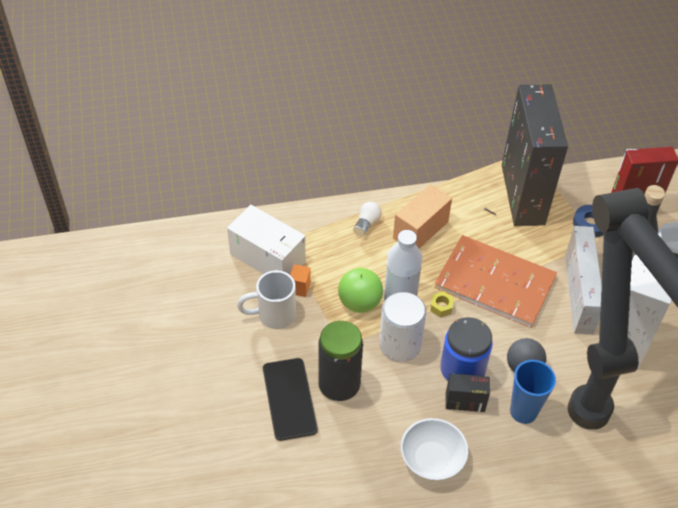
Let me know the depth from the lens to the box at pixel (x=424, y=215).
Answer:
about 1.79 meters
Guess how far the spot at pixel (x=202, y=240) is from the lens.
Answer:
about 1.83 meters
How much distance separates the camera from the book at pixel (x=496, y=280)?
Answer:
about 1.77 meters
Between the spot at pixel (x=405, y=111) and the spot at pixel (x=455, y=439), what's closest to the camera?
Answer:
the spot at pixel (x=455, y=439)
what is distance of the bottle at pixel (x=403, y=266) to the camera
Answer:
about 1.64 meters
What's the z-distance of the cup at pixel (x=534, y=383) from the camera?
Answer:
about 1.59 meters
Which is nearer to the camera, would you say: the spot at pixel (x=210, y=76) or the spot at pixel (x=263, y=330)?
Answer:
the spot at pixel (x=263, y=330)
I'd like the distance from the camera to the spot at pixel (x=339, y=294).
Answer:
about 1.71 meters
